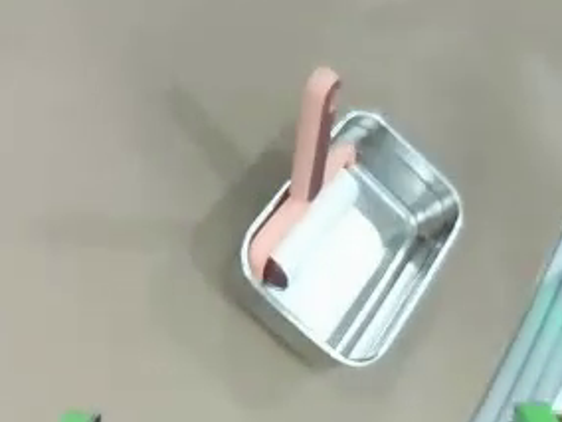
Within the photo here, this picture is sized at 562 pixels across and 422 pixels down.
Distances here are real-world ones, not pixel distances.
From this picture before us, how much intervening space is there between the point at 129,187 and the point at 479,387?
326mm

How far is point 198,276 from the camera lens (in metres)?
0.51

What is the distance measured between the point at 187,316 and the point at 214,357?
35mm

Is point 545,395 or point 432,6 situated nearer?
point 432,6

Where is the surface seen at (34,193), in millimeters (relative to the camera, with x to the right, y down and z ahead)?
(-169, -13, 474)

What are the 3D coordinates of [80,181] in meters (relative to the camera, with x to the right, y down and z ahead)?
(-0.140, -0.021, 0.491)

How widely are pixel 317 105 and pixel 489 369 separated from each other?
0.979 feet

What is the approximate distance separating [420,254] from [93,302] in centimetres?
25.9

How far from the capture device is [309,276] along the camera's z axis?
542mm

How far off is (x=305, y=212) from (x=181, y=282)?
99 millimetres

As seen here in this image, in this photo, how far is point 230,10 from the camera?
59.6 cm

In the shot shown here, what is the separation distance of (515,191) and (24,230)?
45.1 cm

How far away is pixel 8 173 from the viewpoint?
0.47 meters

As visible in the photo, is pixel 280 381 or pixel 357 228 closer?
pixel 280 381

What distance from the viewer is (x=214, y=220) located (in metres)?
0.53

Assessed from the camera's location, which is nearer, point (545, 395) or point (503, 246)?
point (503, 246)

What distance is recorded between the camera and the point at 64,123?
1.641ft

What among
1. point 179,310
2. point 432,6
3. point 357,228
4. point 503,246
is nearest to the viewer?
point 179,310

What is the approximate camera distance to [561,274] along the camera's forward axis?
864 mm

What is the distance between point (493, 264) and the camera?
2.056 ft

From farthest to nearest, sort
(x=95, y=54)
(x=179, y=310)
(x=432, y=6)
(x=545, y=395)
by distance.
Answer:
(x=545, y=395)
(x=432, y=6)
(x=95, y=54)
(x=179, y=310)

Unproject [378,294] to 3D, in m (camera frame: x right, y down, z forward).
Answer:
(0.076, 0.065, 0.556)

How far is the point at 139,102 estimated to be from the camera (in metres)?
0.53
